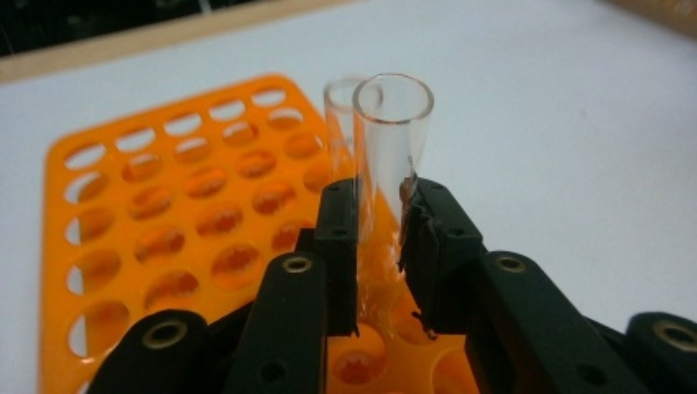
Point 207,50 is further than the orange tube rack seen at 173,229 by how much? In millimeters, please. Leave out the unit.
176

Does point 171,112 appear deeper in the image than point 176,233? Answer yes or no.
yes

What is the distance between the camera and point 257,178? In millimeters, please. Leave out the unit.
151

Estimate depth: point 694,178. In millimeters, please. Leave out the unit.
211

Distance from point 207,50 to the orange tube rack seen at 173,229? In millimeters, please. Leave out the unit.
233

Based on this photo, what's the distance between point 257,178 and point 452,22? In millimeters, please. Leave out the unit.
283

